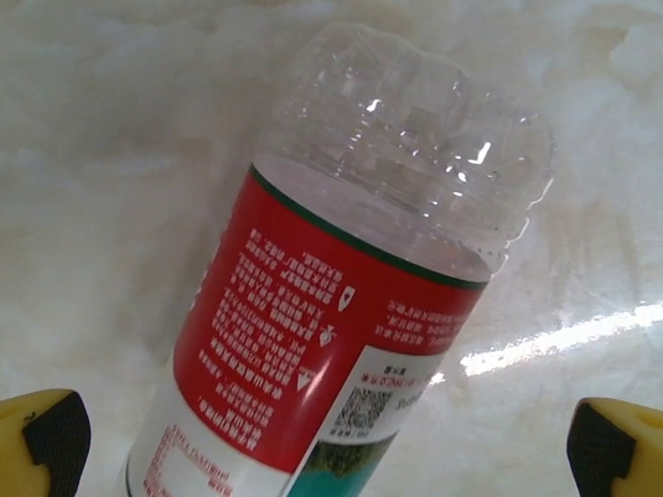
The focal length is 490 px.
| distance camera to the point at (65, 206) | 6.4 inches |
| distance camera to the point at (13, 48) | 5.9 inches |
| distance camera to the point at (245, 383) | 4.0 inches |
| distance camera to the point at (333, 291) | 3.6 inches |
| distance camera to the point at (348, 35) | 5.5 inches |
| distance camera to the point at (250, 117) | 5.8 inches |
